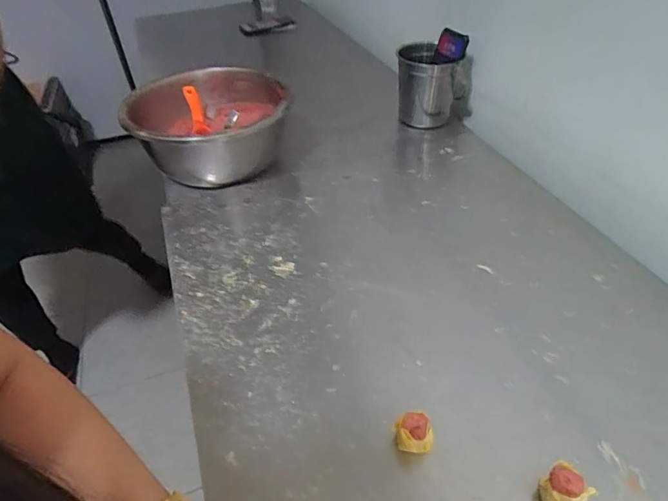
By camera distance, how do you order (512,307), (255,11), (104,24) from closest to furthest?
(512,307), (255,11), (104,24)

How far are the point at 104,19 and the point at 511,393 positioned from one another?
253.6cm

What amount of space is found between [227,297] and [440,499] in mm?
348

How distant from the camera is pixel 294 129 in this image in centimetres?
90.3

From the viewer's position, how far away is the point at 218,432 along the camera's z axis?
469mm

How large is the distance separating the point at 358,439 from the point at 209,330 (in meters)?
0.228

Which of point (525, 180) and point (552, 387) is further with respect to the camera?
point (525, 180)

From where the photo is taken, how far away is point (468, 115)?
92.7 centimetres

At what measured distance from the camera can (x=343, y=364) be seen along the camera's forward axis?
0.522 meters

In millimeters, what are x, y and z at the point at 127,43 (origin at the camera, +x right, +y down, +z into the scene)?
(-979, -979, 2140)

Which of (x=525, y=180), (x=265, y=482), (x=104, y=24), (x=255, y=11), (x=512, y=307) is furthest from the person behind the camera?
(x=104, y=24)

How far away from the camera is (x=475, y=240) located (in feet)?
2.186

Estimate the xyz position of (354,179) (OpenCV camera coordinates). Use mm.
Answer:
(37, -124, 788)

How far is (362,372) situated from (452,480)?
14.2cm

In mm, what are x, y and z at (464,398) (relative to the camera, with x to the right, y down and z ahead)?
(140, 158, 485)

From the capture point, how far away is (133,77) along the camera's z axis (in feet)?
7.839

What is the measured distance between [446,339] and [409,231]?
200 millimetres

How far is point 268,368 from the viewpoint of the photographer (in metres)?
0.522

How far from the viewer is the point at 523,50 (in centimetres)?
73.0

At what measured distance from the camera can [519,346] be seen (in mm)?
524

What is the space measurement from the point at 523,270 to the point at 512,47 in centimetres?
37.5

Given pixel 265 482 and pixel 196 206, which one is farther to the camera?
pixel 196 206

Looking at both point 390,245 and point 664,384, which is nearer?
point 664,384
